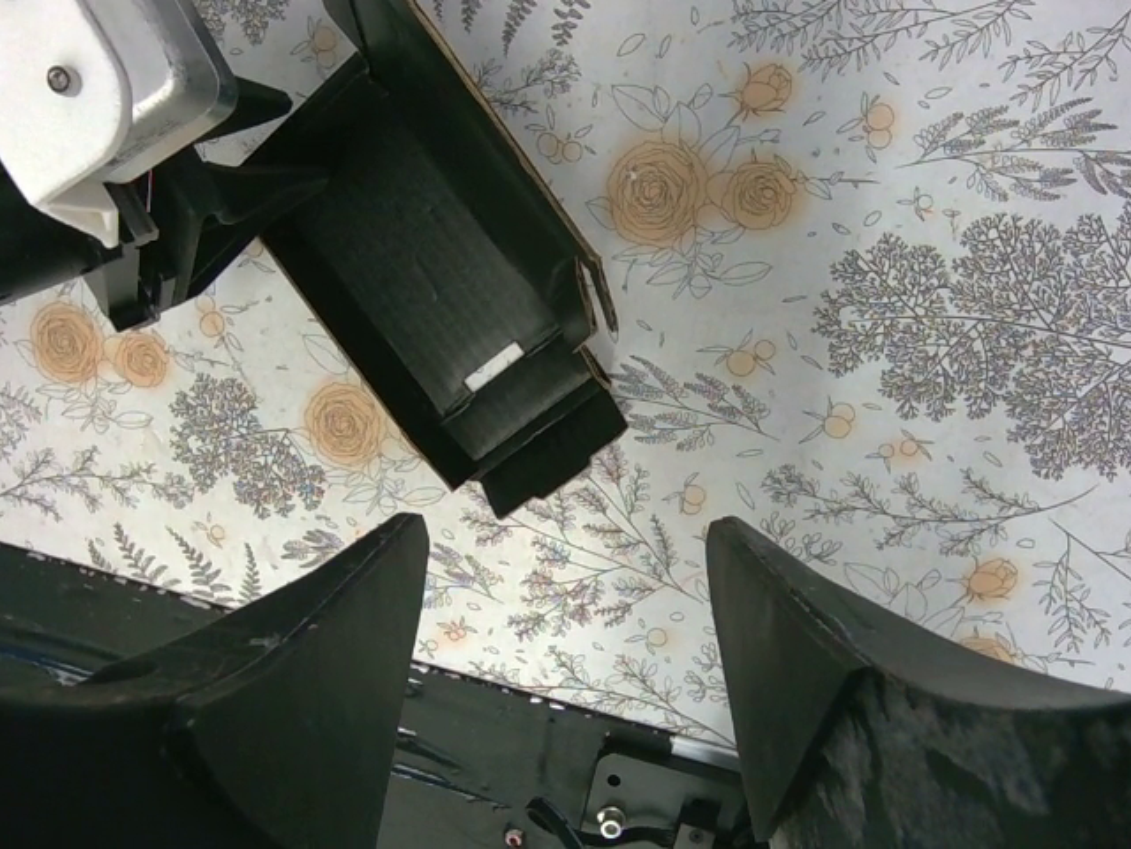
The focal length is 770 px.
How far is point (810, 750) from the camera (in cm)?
8.6
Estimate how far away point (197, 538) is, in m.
0.38
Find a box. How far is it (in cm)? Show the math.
Position in the image: (433, 255)
Edges: (316, 90), (586, 465)
Span in the image = sqrt((586 - 316)**2 + (465 - 90)**2) = 462 px
Actual span ~ 18.4 cm
Depth = focal length * actual span / span in the image = 770 * 18.4 / 462 = 30.7 cm
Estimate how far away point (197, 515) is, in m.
0.38
